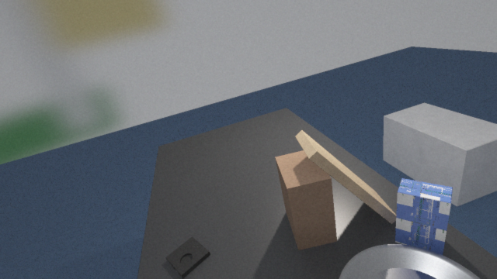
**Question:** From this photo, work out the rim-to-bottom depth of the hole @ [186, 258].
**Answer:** Around 0.4cm

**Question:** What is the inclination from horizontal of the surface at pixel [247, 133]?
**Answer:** Around 0°

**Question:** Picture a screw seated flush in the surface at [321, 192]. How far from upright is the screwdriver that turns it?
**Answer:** Around 90°

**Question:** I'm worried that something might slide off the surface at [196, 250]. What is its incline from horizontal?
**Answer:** Around 0°

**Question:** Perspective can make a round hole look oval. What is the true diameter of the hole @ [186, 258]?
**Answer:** Around 2.4cm

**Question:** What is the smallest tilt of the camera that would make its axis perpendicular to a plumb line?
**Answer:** Around 26°

